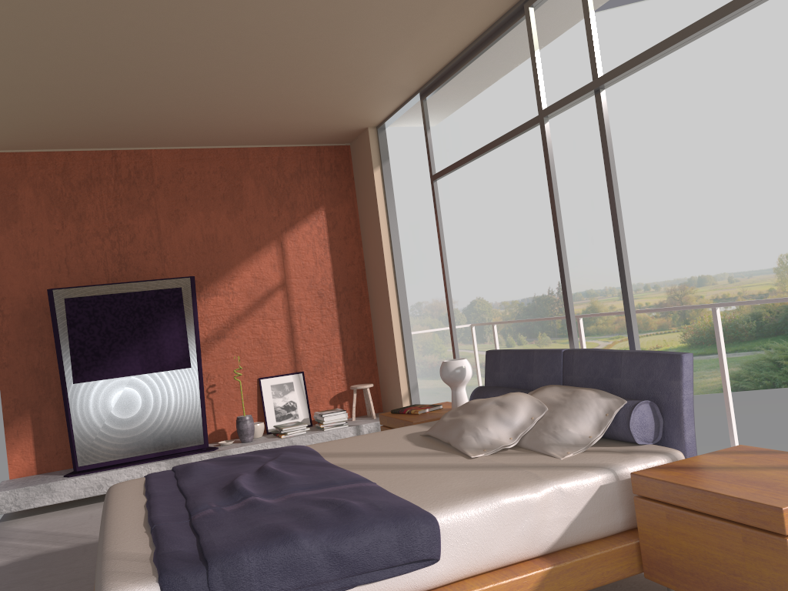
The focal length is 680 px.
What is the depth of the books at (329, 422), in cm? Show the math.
Opposite edges: (316, 421), (347, 418)
Physical span: about 30.7 cm
Span in pixels = sqrt((347 - 316)^2 + (421 - 418)^2) = 31 px
Distance = focal length * physical span / span in pixels = 680 * 30.7 / 31 = 673.4 cm
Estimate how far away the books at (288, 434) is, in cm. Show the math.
Opposite edges: (275, 435), (307, 432)
Physical span: about 30.1 cm
Span in pixels = sqrt((307 - 275)^2 + (435 - 432)^2) = 32 px
Distance = focal length * physical span / span in pixels = 680 * 30.1 / 32 = 639.6 cm
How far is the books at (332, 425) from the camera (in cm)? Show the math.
Opposite edges: (317, 427), (348, 425)
Physical span: about 29.9 cm
Span in pixels = sqrt((348 - 317)^2 + (427 - 425)^2) = 31 px
Distance = focal length * physical span / span in pixels = 680 * 29.9 / 31 = 655.9 cm
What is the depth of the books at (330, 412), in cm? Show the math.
Opposite edges: (314, 412), (347, 413)
Physical span: about 31.6 cm
Span in pixels = sqrt((347 - 314)^2 + (413 - 412)^2) = 33 px
Distance = focal length * physical span / span in pixels = 680 * 31.6 / 33 = 651.2 cm
